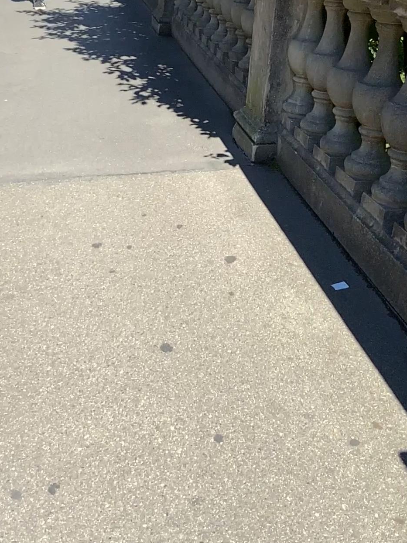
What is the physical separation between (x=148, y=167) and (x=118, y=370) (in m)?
1.52

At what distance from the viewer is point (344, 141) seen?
9.07 feet

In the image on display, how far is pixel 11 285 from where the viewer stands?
92.9 inches

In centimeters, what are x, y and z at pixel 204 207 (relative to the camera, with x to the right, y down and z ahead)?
(0, -27, 294)

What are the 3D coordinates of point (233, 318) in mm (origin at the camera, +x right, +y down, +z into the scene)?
(96, 148, 2246)

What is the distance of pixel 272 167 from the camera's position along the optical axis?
10.8ft

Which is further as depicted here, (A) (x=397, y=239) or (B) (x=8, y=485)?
(A) (x=397, y=239)

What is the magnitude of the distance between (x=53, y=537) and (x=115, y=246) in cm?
131

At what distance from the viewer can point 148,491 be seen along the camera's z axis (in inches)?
63.6

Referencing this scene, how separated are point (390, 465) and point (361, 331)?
55 centimetres

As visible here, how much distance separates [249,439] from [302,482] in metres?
0.17

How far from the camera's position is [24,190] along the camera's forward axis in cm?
305

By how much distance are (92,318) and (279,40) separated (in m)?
1.73

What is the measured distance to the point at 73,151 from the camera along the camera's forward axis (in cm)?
347

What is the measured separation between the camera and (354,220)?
251 centimetres

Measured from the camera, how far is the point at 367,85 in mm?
2483

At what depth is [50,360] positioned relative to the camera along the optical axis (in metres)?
2.01

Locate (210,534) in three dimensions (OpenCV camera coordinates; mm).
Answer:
(15, 554, 1525)

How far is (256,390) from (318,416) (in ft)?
0.60
